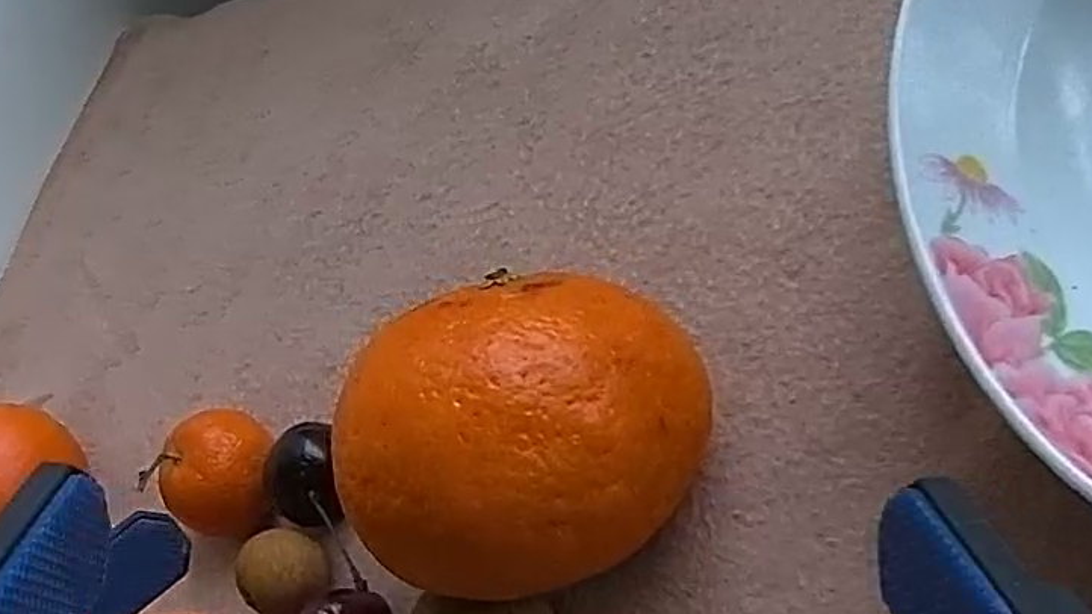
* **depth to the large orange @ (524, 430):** 150 mm
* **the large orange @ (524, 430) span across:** 71 mm
